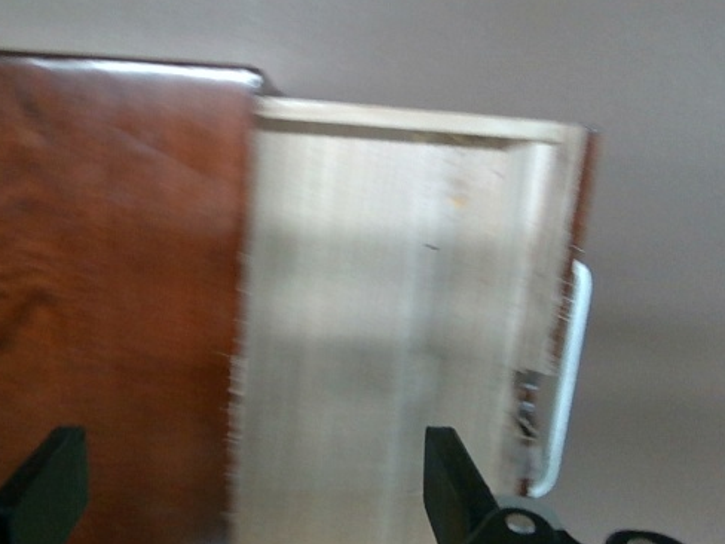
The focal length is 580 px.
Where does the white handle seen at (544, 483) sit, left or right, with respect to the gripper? Right for the white handle seen at (544, 483).
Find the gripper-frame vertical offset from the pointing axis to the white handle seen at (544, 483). It's 12.2 cm down in the gripper's frame.
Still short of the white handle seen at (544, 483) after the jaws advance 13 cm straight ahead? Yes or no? yes
